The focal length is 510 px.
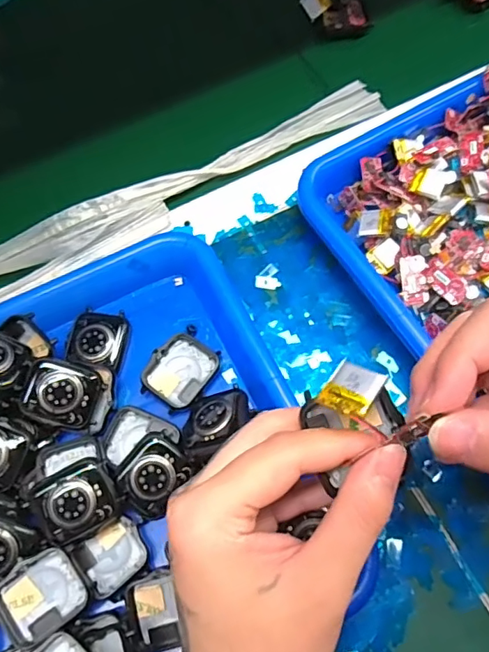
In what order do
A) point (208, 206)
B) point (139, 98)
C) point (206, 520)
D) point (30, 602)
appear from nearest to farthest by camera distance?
point (206, 520), point (30, 602), point (208, 206), point (139, 98)

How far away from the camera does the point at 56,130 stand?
111.6cm

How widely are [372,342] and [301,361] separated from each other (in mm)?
48

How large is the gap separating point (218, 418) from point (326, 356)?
3.36 inches

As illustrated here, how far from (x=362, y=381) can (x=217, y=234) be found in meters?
0.21

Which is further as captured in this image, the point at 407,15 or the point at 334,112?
the point at 407,15

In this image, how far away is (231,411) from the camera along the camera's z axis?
0.956 feet

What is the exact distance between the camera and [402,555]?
28.3 centimetres

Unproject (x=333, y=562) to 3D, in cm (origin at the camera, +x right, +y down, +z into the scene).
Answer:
(3.1, 8.3, 17.6)

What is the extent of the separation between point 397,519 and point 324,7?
0.41 meters

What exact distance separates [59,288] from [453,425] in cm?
25.2

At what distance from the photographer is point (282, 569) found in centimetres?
18.0

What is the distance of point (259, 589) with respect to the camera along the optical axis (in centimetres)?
17.3

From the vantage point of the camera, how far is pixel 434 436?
17.5cm

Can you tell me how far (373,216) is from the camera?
331 mm

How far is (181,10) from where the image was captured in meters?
1.01

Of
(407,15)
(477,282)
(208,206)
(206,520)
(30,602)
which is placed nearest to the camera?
(206,520)

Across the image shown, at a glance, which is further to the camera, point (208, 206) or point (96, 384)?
point (208, 206)

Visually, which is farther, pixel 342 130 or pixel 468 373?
pixel 342 130

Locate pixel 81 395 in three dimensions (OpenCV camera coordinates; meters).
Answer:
(-0.097, 0.041, 0.306)

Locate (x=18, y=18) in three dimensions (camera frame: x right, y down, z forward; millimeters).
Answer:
(-405, -550, 945)

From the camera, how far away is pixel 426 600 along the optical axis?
0.898 feet

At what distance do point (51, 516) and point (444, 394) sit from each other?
0.21 metres
